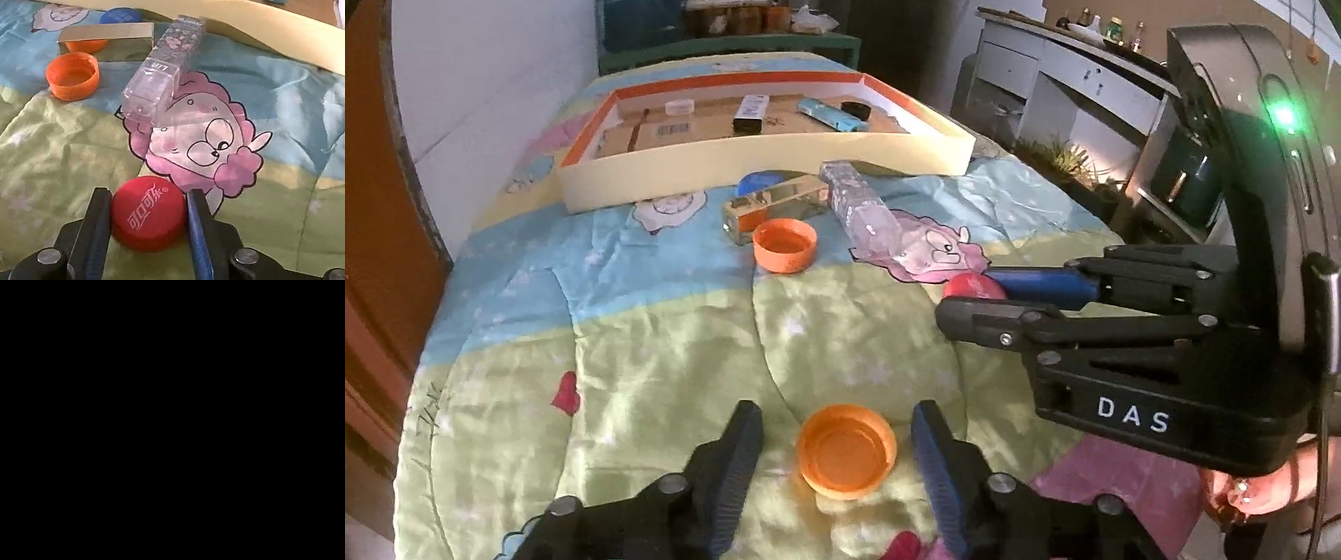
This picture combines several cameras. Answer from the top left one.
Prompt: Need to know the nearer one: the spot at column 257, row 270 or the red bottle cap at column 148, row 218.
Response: spot at column 257, row 270

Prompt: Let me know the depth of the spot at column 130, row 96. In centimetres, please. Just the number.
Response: 15.0

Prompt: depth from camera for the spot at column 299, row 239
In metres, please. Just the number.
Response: 0.125

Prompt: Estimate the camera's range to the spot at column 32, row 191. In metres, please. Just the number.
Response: 0.134

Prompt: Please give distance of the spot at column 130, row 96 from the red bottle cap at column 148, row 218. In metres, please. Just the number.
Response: 0.063

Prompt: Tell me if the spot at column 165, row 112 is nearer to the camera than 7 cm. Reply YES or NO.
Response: NO.

